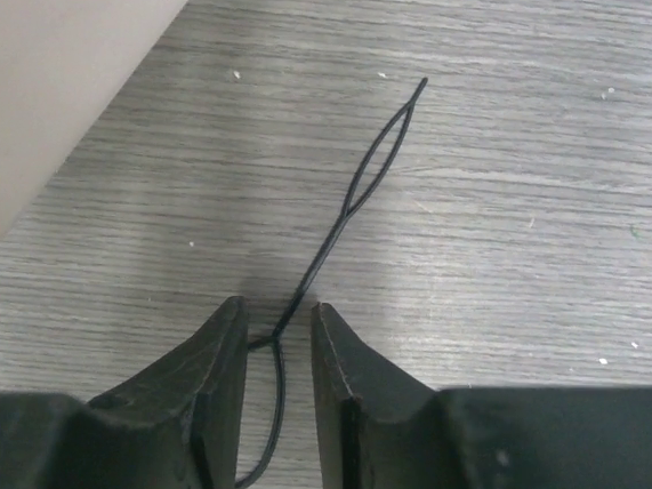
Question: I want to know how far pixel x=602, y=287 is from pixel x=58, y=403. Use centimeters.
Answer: 17.0

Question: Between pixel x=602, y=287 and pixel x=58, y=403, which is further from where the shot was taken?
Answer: pixel x=602, y=287

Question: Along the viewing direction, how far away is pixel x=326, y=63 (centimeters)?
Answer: 15.2

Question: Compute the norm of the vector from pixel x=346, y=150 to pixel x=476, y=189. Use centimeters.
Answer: 4.3

